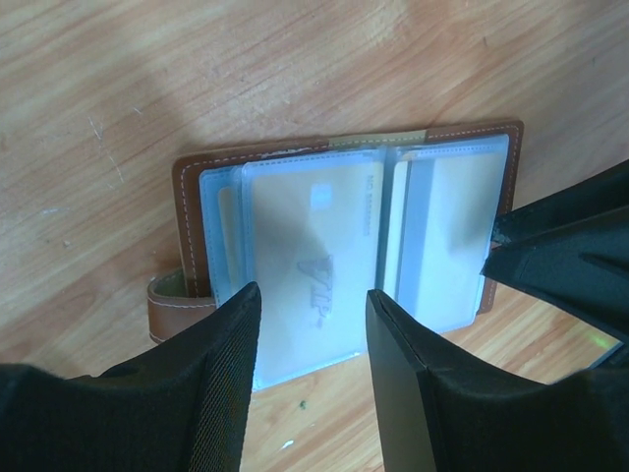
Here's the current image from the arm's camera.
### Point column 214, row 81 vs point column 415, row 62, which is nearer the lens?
point column 214, row 81

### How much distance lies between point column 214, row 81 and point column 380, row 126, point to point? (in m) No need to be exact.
0.07 meters

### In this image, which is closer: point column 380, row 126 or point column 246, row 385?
point column 246, row 385

